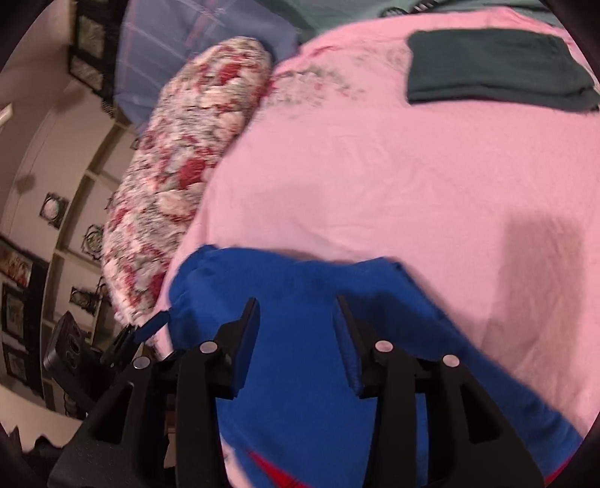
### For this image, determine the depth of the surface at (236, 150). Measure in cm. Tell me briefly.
The distance between the lens and the surface at (236, 150) is 45.2cm.

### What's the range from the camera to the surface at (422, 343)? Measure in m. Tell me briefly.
In camera coordinates, the surface at (422, 343) has a depth of 0.105m.

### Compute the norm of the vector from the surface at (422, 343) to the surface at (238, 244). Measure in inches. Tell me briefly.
The vector from the surface at (422, 343) to the surface at (238, 244) has a length of 9.6in.

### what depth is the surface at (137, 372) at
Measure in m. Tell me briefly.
The distance from the camera to the surface at (137, 372) is 0.055m.

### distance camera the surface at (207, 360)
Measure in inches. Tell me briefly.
The depth of the surface at (207, 360) is 2.6in.

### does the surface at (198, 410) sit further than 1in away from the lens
Yes.

